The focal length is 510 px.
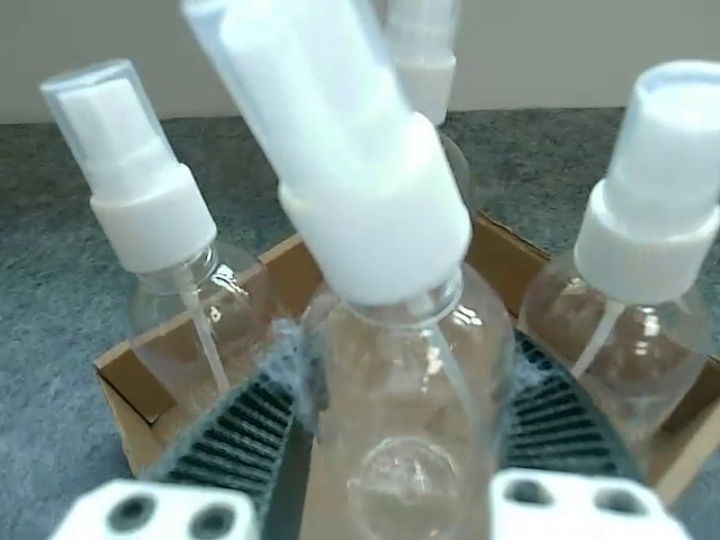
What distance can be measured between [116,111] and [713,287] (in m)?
0.247

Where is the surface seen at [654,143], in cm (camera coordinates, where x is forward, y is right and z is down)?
(9.0, 5.2, -2.2)

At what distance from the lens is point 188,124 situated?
0.384 meters

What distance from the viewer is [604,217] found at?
0.103m

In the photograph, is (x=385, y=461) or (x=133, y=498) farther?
(x=385, y=461)

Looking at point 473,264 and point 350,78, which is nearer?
point 350,78

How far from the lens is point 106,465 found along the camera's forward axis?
0.208 m

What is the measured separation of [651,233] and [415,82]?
75 millimetres

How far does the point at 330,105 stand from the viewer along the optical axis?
0.222ft

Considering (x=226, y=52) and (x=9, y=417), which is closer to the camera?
(x=226, y=52)

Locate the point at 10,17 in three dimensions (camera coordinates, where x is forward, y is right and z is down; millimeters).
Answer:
(349, -243, -174)

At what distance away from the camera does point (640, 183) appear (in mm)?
95

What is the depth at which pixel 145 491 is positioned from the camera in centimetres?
7.7

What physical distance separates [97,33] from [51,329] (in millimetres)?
213

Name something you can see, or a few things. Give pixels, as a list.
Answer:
- clear bottle [394, 450]

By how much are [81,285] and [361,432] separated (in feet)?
0.780

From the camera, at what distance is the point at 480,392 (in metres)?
0.092

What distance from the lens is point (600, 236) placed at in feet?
0.349
